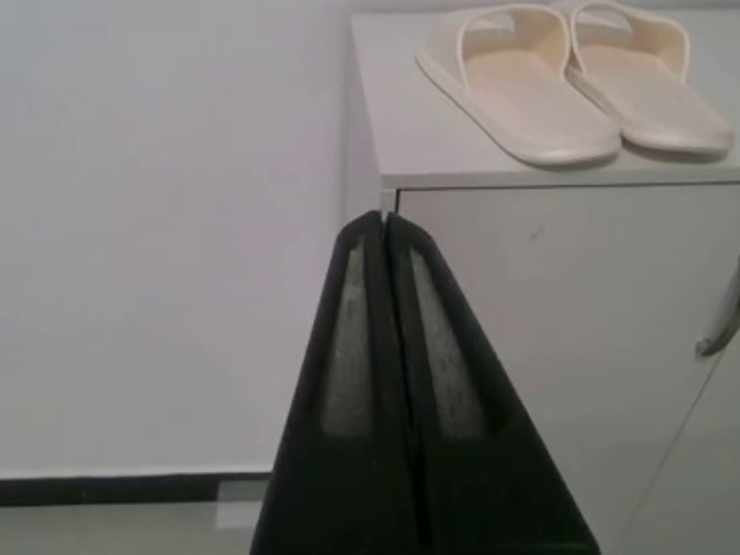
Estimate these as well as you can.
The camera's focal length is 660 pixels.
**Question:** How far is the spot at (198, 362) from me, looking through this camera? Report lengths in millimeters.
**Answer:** 690 millimeters

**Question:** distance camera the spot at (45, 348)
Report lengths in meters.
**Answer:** 0.655 meters

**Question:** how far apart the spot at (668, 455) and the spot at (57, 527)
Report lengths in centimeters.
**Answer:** 70.5 centimeters

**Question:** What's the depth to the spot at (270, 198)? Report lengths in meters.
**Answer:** 0.575 meters

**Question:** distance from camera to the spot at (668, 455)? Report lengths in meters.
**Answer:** 0.481 meters

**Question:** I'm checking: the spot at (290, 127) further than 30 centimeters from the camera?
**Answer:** Yes

